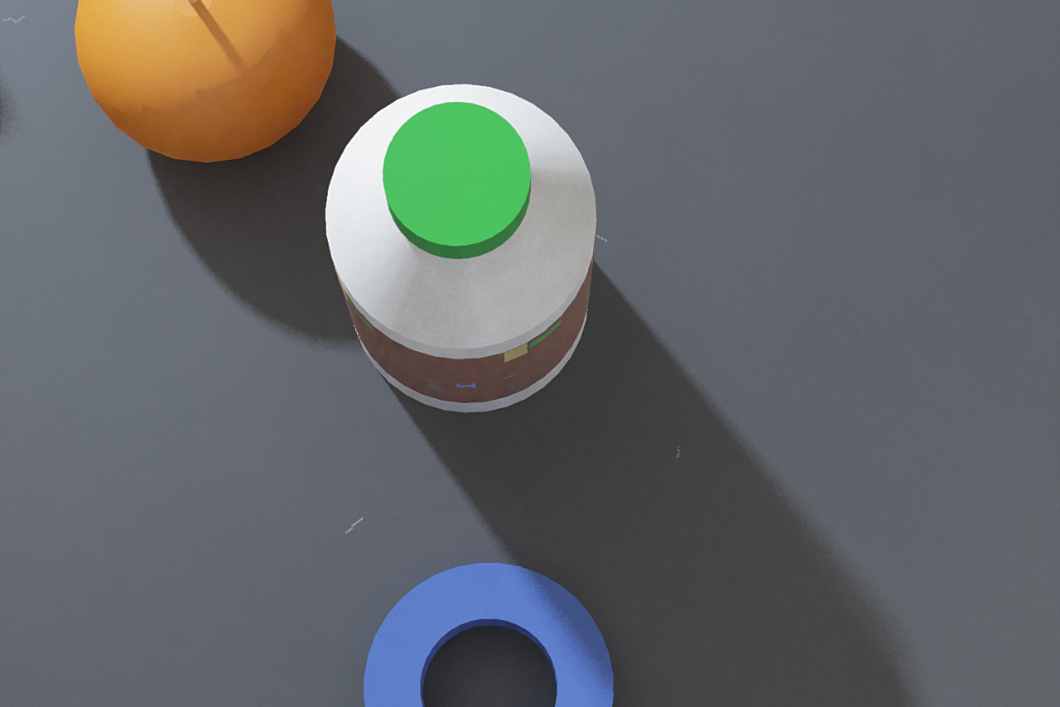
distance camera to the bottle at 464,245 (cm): 58.8
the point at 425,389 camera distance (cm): 68.6
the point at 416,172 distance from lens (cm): 59.0
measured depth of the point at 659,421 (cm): 71.0
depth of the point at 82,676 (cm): 69.9
